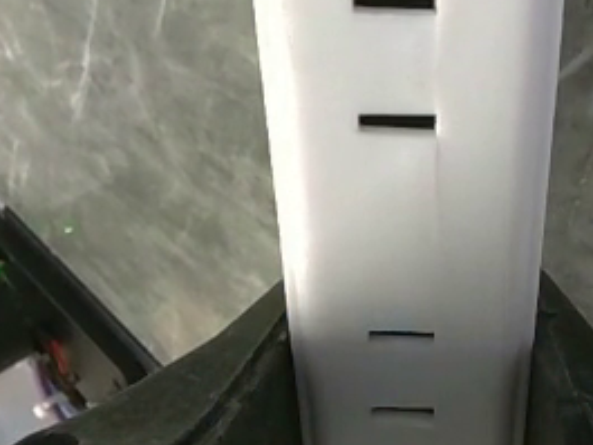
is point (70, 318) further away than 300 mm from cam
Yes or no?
yes

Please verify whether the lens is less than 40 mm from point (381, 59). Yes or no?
no

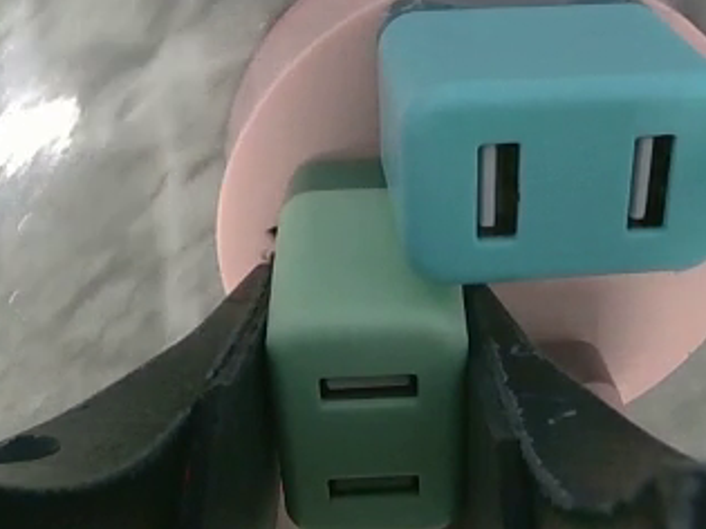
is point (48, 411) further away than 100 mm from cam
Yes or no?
yes

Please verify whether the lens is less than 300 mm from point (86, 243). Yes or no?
yes

